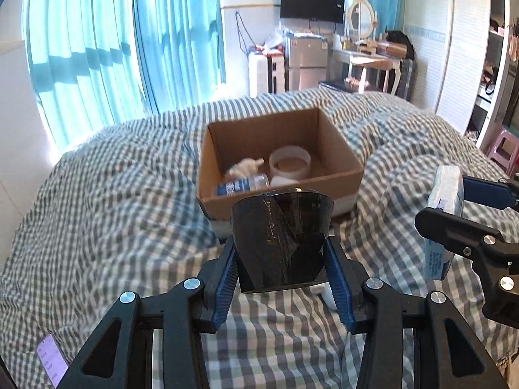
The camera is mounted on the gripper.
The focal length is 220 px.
Q1. Planning a pinch grasp on the black cup: how wide is it? No need to be exact.
A1. ~5 centimetres.

Q2. Guess how far the black cup is from the lens. No need to be exact.
A2. ~10 centimetres.

